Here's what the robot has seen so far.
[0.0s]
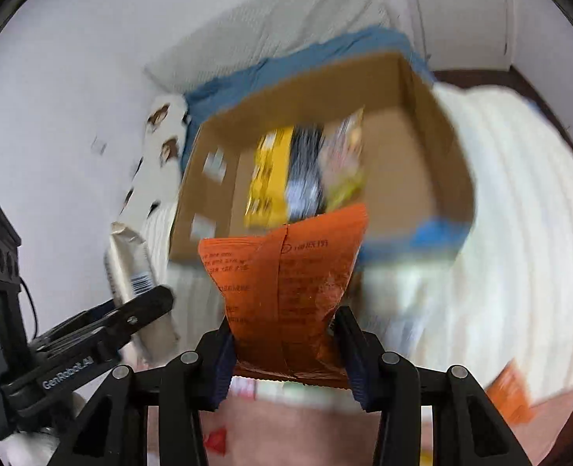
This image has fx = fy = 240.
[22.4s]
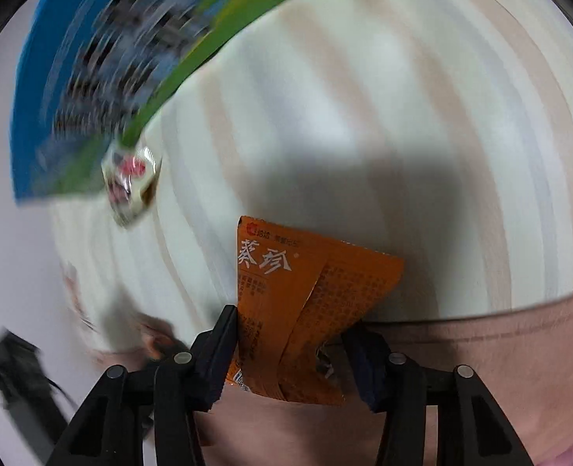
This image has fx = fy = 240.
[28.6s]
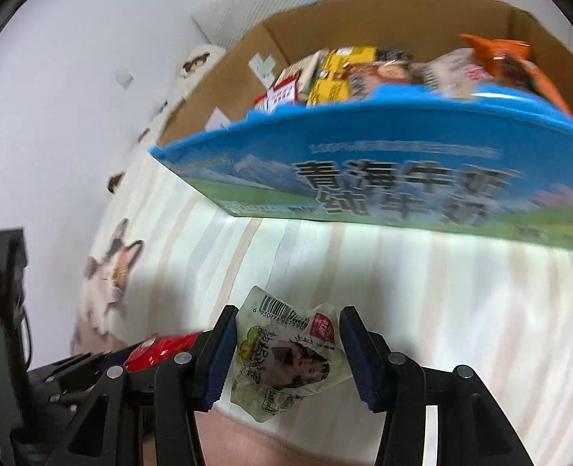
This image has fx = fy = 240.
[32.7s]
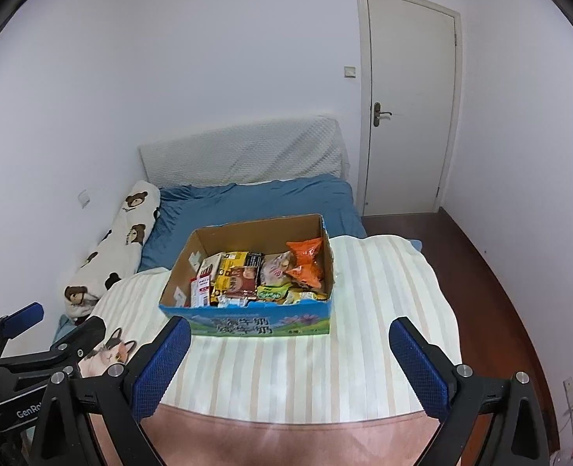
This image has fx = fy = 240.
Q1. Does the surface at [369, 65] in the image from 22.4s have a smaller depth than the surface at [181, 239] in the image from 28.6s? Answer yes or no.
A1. yes

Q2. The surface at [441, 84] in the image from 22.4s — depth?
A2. 78 mm

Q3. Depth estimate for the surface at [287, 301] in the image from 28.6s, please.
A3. 151 mm

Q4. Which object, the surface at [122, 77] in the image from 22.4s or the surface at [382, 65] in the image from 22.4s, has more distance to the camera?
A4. the surface at [122, 77] in the image from 22.4s

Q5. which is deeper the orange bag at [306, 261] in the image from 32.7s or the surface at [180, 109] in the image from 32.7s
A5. the surface at [180, 109] in the image from 32.7s

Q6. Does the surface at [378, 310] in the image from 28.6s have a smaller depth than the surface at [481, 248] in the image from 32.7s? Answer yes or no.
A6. yes

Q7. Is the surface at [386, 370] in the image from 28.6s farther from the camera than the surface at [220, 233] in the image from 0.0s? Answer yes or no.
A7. no

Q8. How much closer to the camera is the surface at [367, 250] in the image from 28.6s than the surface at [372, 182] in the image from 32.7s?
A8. 1701 mm

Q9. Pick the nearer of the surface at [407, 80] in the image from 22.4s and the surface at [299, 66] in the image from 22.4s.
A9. the surface at [407, 80] in the image from 22.4s

